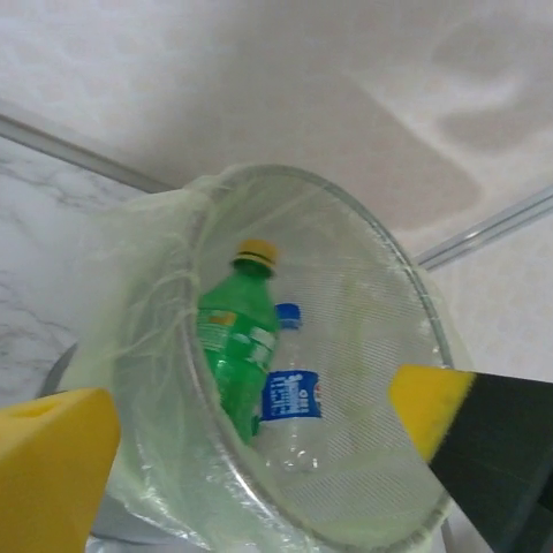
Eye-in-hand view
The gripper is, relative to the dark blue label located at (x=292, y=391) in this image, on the right.
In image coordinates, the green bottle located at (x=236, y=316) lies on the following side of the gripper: left.
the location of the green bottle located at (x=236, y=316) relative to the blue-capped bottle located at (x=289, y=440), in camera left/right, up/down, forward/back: 1.1 inches left, 4.5 inches up and 3.0 inches back
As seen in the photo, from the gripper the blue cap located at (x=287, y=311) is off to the left.
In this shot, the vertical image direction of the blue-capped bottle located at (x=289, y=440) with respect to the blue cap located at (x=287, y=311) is down.
